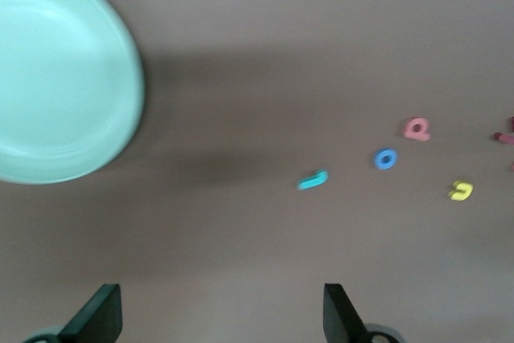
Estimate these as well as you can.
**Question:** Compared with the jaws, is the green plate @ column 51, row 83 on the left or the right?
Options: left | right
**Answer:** left

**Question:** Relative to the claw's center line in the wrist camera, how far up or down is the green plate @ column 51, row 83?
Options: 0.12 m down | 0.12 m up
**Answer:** 0.12 m up

